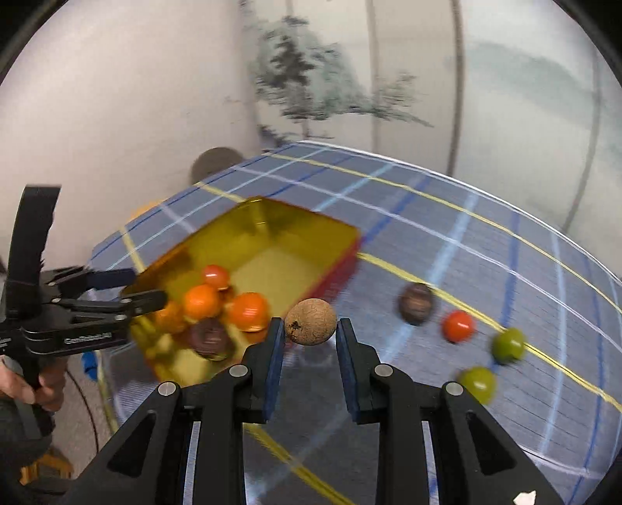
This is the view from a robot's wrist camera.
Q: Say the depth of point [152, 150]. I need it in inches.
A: about 47.2 in
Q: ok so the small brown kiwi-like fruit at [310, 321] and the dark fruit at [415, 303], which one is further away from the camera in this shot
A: the dark fruit
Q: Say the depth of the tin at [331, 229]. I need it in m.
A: about 0.277 m
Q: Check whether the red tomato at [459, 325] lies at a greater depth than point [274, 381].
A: yes
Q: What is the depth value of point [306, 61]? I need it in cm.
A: about 98.1 cm
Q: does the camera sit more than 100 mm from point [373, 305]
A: yes
